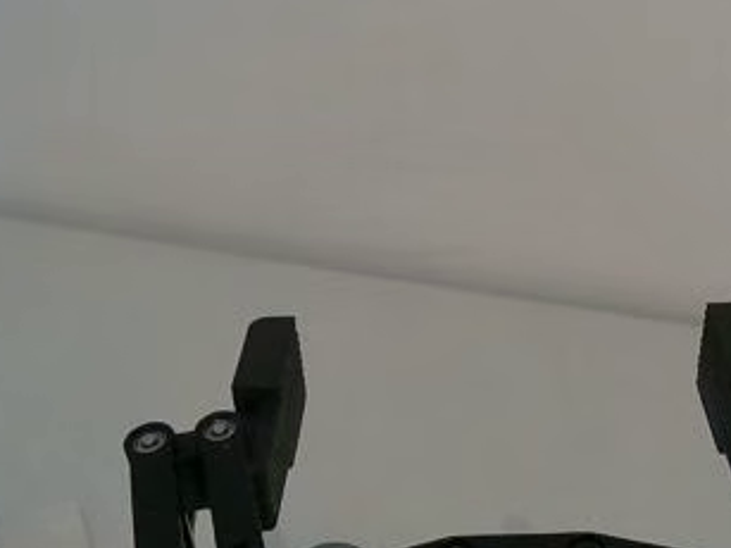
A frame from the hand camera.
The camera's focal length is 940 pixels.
sensor-to-spot at column 696, row 53 distance: 0.35 m.
the spot at column 375, row 158 depth from viewpoint: 0.42 m.
the spot at column 46, row 322 distance from viewpoint: 0.39 m.
the spot at column 286, row 72 observed depth: 0.41 m.
lens-to-spot at column 146, row 122 distance: 0.45 m.
the spot at column 489, row 456 z distance from camera: 0.32 m.
